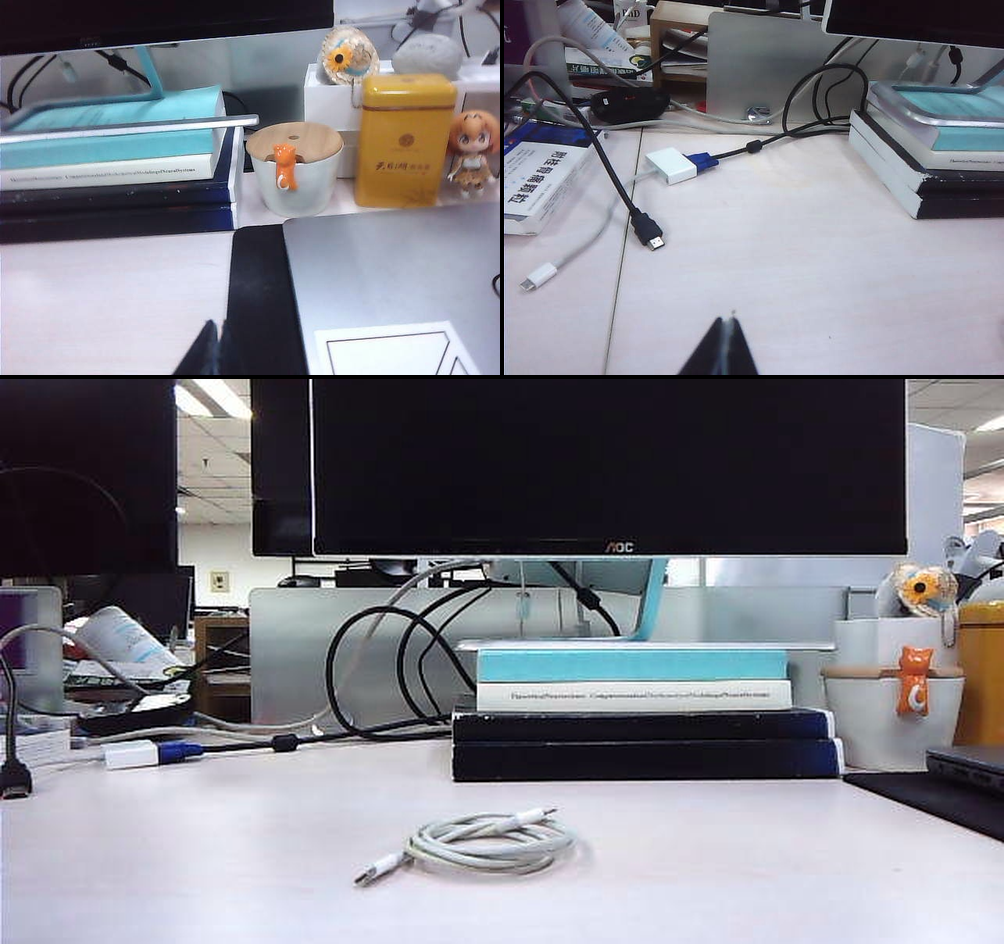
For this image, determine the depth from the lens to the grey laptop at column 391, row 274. 282 millimetres.
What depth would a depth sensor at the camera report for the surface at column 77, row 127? 417 millimetres.
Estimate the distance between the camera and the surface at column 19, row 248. 385 millimetres.
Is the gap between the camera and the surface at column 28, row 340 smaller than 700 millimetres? Yes.
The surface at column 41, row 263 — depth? 359 millimetres.
